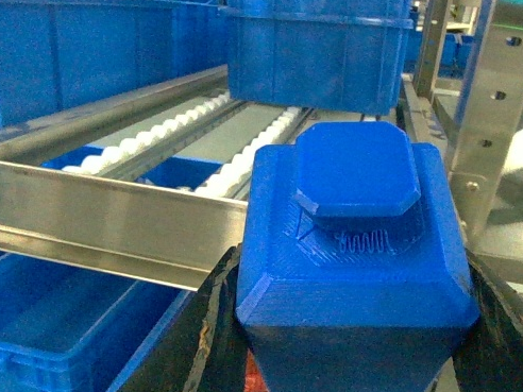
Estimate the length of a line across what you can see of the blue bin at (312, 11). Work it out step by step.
Physical span: about 32.0 cm
Edges: (228, 9), (409, 14)
Apparent span = sqrt((409 - 228)^2 + (14 - 9)^2) = 181 px
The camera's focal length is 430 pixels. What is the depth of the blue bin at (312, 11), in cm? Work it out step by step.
Distance = focal length * physical span / apparent span = 430 * 32.0 / 181 = 76.0 cm
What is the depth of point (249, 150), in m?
0.558
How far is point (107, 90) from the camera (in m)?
0.675
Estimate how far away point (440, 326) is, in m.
0.074
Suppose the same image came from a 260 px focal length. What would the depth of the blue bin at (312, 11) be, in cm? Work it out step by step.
Distance = focal length * physical span / apparent span = 260 * 32.0 / 181 = 46.0 cm
